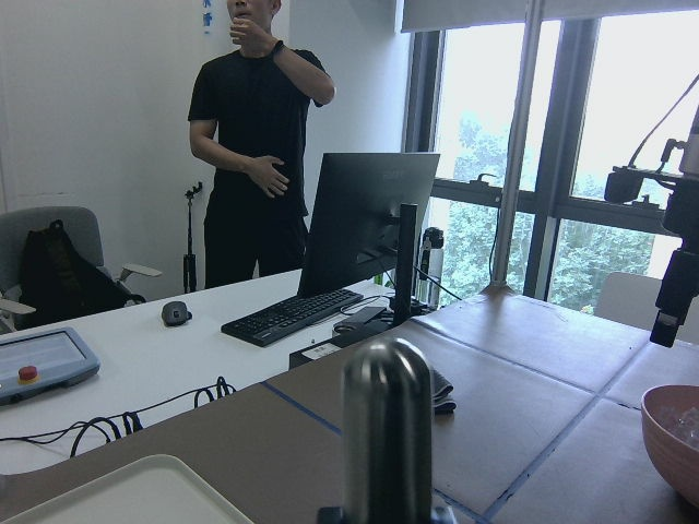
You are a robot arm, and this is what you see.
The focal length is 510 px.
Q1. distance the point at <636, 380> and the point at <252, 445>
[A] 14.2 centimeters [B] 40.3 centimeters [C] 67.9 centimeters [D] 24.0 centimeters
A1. C

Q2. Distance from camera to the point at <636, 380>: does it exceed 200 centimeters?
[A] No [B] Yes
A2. A

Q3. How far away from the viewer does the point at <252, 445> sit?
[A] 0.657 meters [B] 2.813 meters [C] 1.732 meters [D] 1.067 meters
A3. A

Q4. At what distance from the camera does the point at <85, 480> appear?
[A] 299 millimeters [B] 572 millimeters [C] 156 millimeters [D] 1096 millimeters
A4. B

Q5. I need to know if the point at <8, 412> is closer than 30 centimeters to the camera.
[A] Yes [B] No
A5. B

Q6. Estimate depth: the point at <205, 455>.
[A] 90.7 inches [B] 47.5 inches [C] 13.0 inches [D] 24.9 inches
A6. D

